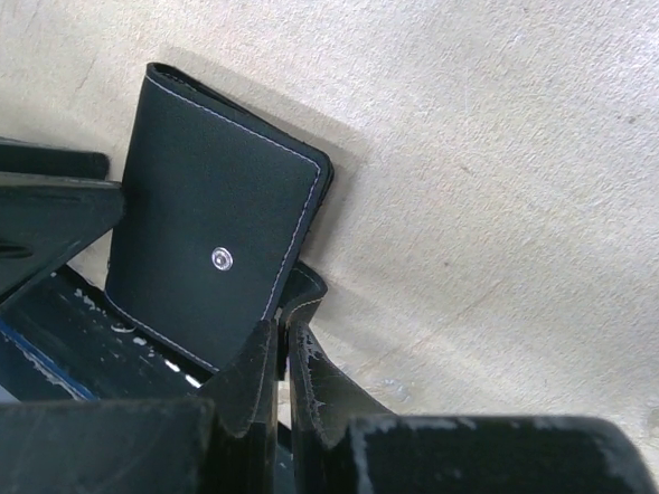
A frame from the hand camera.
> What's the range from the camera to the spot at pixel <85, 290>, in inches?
9.2 inches.
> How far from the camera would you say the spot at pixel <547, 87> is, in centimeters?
13.3 centimeters.
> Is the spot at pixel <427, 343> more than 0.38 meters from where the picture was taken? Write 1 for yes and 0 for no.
0
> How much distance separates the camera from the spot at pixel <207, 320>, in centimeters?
18.5 centimeters.
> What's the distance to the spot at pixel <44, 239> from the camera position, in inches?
6.1 inches.
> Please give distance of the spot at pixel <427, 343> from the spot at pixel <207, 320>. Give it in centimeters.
8.3 centimeters.
